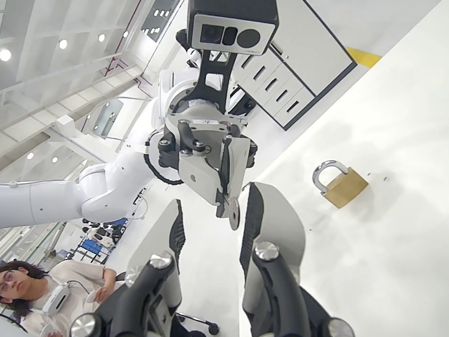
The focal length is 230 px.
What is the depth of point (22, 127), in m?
3.771
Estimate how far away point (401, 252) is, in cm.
19.8
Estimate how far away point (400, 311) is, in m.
0.175
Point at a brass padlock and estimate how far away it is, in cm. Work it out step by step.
Pixel: (341, 188)
Edges: (322, 195), (350, 167)
Apparent size = sqrt((350 - 322)**2 + (195 - 167)**2) = 40 px
Actual size ~ 4.5 cm
Distance from the camera = focal length * actual size / apparent size = 230 * 4.5 / 40 = 25.9 cm
